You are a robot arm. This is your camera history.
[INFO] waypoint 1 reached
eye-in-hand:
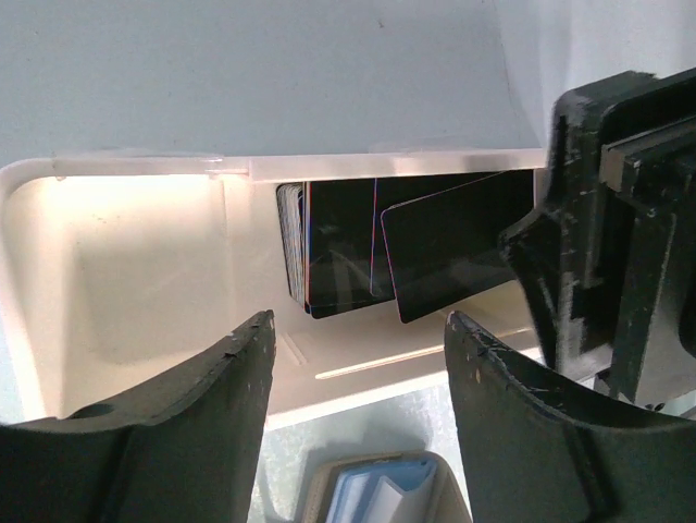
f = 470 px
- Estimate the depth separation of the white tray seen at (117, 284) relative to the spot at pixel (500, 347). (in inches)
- 3.3 inches
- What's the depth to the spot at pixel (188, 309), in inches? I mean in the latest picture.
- 8.2 inches
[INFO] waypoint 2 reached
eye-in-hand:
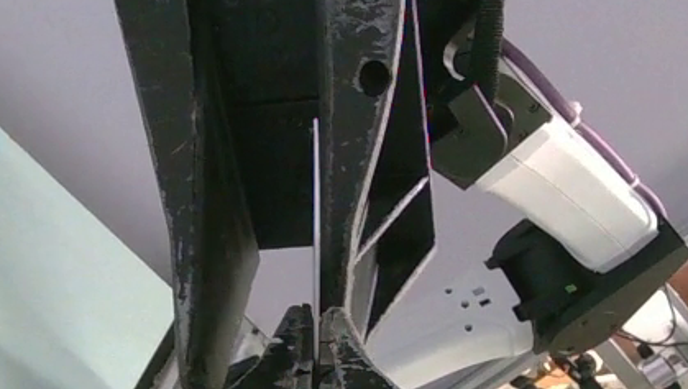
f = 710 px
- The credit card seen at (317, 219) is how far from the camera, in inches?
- 6.6 inches
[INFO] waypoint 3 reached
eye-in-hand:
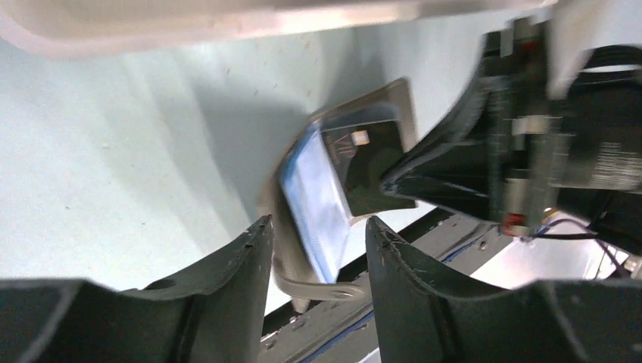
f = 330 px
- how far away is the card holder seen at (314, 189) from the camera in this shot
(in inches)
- 8.9 inches
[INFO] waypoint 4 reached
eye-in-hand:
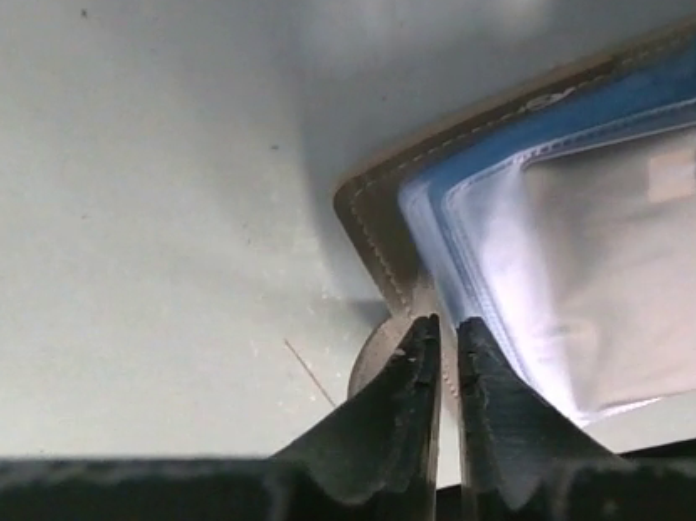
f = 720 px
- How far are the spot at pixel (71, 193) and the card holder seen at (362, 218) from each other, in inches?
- 2.1 inches
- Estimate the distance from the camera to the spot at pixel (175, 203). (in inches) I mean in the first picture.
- 7.6 inches
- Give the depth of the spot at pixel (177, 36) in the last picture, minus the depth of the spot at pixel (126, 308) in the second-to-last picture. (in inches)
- 2.9 inches
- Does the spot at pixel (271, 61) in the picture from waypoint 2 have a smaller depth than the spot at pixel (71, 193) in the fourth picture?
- no
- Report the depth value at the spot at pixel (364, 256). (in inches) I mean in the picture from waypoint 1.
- 7.7 inches
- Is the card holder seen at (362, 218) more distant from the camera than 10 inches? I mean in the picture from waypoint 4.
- no
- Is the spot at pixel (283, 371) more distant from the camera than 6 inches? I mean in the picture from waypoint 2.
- no
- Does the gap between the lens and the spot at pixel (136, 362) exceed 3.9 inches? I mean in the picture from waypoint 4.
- yes
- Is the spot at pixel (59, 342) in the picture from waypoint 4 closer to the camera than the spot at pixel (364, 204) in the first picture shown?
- yes
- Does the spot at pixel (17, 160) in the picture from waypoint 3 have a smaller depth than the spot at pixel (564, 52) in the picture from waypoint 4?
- no
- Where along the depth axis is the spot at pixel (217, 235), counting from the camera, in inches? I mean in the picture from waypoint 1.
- 8.0 inches
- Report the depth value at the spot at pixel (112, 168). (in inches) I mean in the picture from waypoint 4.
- 5.2 inches
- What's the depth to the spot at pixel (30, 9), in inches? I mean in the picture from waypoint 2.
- 29.4 inches
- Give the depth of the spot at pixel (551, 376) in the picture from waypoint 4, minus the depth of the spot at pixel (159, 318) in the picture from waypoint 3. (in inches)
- 4.6 inches
